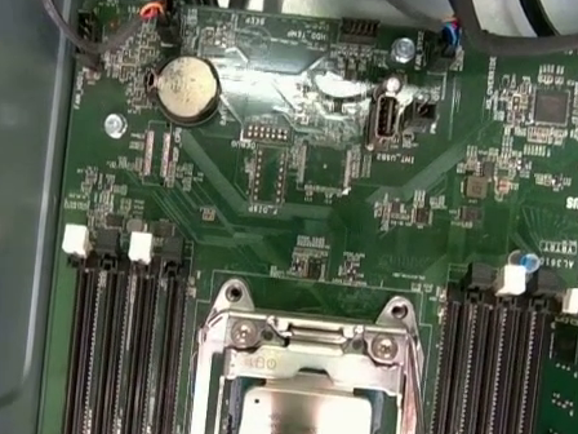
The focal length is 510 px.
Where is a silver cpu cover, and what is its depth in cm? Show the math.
Location: (290, 386)
Opposite edges: (194, 402), (416, 423)
Size in pixels = √((416 − 194)² + (423 − 402)²) = 223 px
True size ≈ 7.5 cm
Distance from the camera = focal length × true size ÷ size in pixels = 510 × 7.5 ÷ 223 = 17.2 cm
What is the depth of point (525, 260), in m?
0.164
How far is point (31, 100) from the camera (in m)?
0.153
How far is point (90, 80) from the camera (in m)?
0.174
